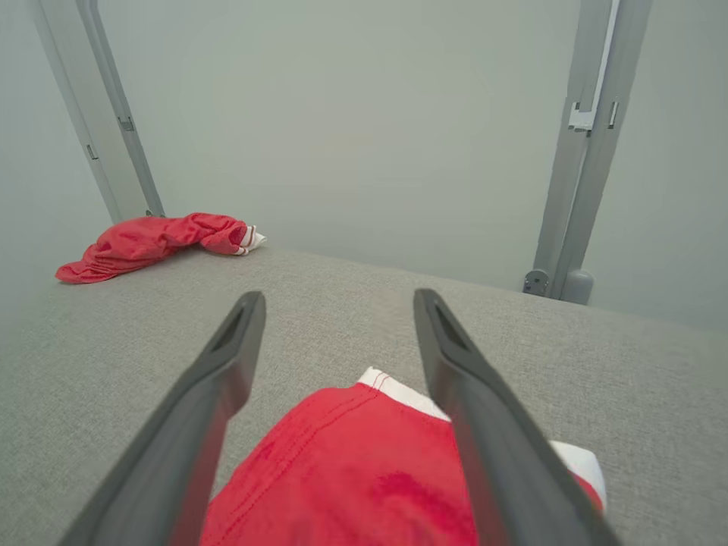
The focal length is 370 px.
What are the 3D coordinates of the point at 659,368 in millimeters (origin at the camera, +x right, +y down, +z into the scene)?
(218, 71, 294)

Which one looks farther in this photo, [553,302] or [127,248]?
[127,248]

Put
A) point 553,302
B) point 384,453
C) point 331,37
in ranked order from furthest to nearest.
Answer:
1. point 331,37
2. point 553,302
3. point 384,453

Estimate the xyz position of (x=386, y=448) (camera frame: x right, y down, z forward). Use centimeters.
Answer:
(1.1, 8.8, 18.9)

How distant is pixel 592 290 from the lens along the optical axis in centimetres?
65.4

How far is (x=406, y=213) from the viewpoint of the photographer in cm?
71.8

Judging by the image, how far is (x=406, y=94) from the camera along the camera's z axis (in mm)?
613

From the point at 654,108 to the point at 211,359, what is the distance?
632 mm

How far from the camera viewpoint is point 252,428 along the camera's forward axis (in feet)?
0.82

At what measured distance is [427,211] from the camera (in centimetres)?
69.7

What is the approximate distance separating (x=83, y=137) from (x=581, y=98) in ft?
3.32

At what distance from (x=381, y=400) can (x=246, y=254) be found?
1.088 ft

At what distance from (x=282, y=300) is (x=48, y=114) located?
804mm

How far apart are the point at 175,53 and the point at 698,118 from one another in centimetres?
90.2

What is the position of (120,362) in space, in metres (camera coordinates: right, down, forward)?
(-0.219, 0.081, 0.315)

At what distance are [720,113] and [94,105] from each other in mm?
1165

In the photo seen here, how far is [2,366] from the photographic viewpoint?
323 millimetres

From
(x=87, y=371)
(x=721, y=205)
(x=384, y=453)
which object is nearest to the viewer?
(x=384, y=453)

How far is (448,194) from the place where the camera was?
2.190 feet

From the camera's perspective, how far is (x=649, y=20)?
1.530ft

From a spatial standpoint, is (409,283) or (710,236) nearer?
(409,283)

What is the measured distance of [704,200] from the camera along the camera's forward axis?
53.0 centimetres
